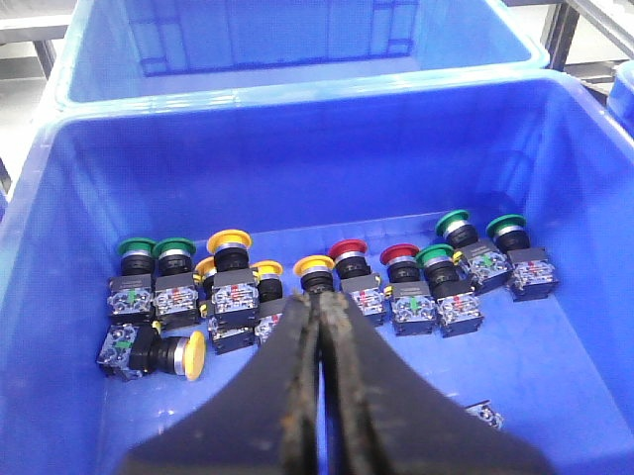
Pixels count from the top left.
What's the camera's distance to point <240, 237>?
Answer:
about 42.0 centimeters
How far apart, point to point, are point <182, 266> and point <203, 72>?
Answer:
about 36.7 centimeters
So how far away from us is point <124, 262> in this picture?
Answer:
about 43.4 centimeters
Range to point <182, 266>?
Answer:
about 43.2 centimeters
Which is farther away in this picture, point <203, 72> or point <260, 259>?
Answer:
point <203, 72>
